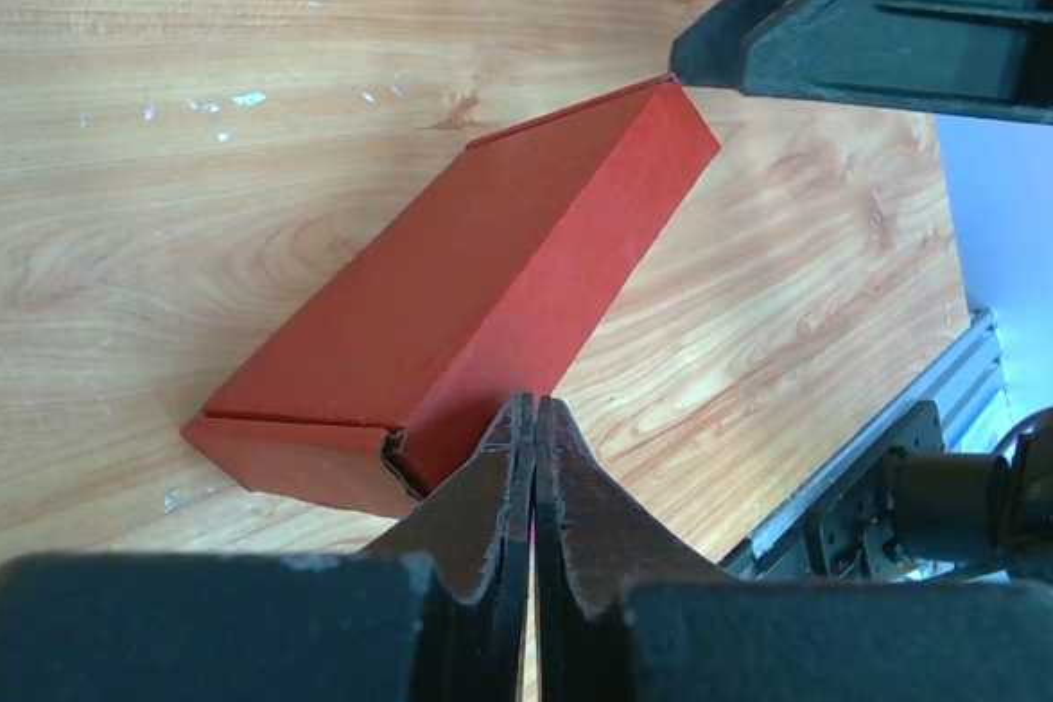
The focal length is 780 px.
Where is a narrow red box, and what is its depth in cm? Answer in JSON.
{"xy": [447, 324], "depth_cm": 15.4}
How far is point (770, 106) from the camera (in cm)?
41.5
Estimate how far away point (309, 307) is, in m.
0.205
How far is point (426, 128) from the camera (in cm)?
24.5
